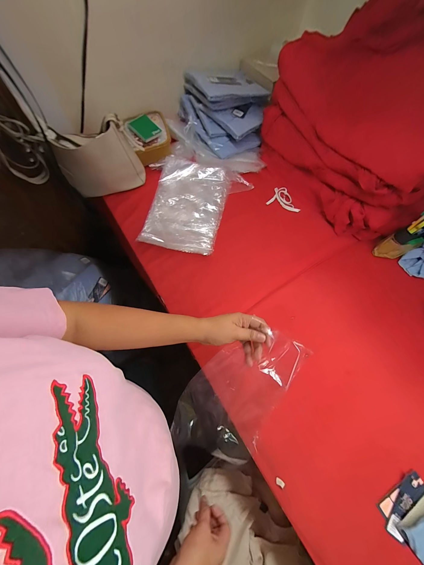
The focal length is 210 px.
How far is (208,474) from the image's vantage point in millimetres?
645

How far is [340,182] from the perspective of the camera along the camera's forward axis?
66.1cm

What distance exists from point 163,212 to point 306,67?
0.649m

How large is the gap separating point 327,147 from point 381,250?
367 mm

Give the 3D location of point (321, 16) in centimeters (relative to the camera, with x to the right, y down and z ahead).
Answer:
(52.1, -126.2, 101.5)

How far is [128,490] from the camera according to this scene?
0.218m

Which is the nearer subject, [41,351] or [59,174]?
[41,351]

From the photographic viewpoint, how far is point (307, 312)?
62.3 centimetres

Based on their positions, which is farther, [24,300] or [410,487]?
[410,487]

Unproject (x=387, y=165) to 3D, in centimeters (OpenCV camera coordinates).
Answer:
(46.4, -31.0, 56.8)

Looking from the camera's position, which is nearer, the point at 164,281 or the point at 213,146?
the point at 164,281

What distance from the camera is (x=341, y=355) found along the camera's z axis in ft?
1.812

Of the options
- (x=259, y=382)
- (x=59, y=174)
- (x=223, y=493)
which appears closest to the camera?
(x=259, y=382)

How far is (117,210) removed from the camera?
763mm

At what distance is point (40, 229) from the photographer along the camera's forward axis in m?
0.863

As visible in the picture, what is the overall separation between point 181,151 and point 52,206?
0.531m

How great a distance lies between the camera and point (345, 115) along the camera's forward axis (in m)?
0.645

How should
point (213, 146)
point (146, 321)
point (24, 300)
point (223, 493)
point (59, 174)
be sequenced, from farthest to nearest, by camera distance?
point (213, 146) > point (59, 174) > point (223, 493) > point (146, 321) > point (24, 300)

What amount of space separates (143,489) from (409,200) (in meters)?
0.866

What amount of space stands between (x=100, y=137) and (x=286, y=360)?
76.8 centimetres

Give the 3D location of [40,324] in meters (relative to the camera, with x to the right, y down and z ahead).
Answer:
(-0.228, 0.056, 0.285)

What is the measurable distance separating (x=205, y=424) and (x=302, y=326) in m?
0.355

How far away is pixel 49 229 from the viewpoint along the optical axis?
2.881 ft
